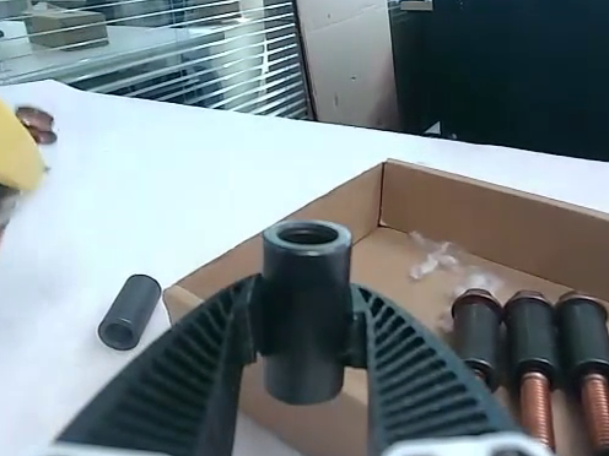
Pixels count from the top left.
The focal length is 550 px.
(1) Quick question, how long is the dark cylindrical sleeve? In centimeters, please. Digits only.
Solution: 4.0
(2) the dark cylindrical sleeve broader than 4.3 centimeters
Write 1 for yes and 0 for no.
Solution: 0
